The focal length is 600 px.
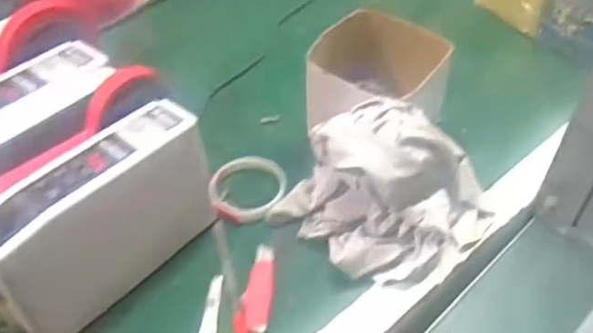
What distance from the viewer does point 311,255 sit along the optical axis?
63.6 cm

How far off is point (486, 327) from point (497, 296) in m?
0.036

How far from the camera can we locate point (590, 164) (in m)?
0.571

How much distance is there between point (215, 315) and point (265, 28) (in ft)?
1.652

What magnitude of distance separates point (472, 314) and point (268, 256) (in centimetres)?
22.0

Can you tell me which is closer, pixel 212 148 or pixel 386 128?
pixel 386 128

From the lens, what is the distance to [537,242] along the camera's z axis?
631mm

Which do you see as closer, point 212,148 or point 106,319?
point 106,319

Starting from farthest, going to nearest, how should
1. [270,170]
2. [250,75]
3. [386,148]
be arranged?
[250,75]
[270,170]
[386,148]

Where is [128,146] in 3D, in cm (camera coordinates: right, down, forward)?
(-14.7, -1.7, 55.7)

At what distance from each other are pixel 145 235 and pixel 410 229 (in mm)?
262

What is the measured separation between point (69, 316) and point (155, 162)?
0.162m

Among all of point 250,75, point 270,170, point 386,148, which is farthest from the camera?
point 250,75

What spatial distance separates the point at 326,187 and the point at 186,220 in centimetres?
14.9

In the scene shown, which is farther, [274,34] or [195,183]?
[274,34]

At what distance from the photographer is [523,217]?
25.35 inches

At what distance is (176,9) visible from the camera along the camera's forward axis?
95.8 centimetres

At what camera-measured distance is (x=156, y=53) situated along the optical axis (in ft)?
2.852

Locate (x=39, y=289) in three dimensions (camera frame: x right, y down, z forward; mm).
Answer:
(-213, 104, 530)

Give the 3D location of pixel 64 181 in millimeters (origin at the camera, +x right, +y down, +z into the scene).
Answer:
(-189, 13, 526)

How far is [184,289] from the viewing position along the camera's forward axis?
61.8cm

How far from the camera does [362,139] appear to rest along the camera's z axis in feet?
1.944

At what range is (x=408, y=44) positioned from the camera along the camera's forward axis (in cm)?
72.2
